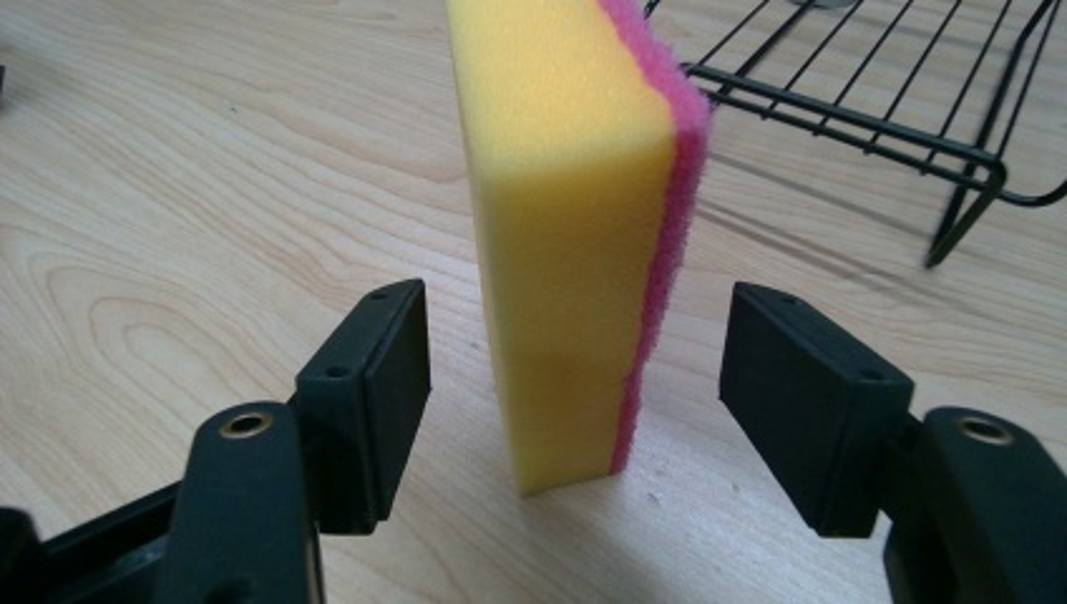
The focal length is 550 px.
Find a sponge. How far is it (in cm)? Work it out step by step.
Position in the image: (582, 111)
Opposite edges: (479, 248), (689, 221)
Apparent span = sqrt((689 - 479)^2 + (248 - 221)^2) = 212 px
Physical span: about 2.9 cm
Depth = focal length * physical span / apparent span = 550 * 2.9 / 212 = 7.5 cm
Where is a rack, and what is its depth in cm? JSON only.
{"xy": [831, 46], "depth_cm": 28.9}
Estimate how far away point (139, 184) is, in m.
0.239
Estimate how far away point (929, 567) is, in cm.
6.3
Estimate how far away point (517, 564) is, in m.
0.137
